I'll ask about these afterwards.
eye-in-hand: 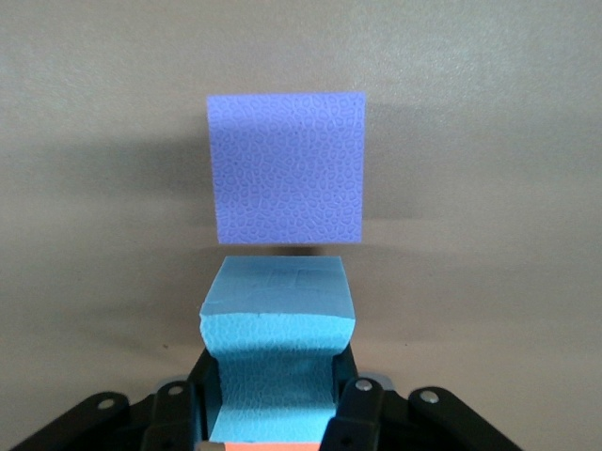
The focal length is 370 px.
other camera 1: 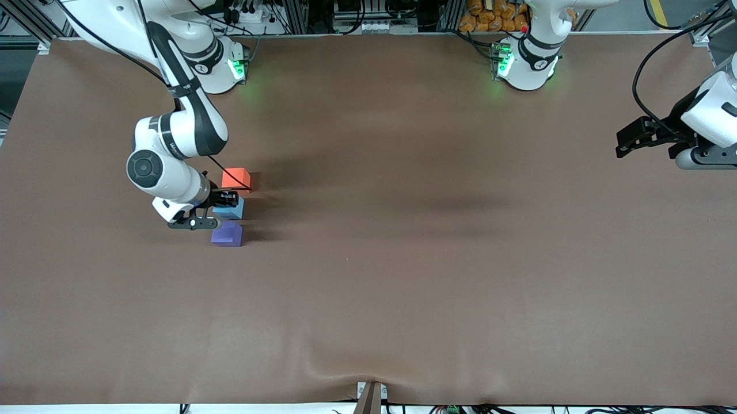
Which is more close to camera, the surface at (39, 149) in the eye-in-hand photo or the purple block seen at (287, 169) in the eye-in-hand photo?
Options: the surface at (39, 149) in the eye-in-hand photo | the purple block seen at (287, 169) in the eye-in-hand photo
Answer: the purple block seen at (287, 169) in the eye-in-hand photo
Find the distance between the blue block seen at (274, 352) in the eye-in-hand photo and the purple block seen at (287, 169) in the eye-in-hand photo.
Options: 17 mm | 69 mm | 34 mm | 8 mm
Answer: 69 mm
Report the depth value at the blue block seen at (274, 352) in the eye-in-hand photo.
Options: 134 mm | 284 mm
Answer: 134 mm
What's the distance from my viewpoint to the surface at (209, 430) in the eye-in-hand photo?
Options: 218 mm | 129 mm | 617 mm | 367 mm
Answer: 129 mm
